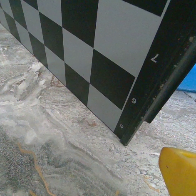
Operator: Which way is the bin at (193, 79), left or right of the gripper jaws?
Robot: right
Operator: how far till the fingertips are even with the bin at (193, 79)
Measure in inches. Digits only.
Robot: 3.7
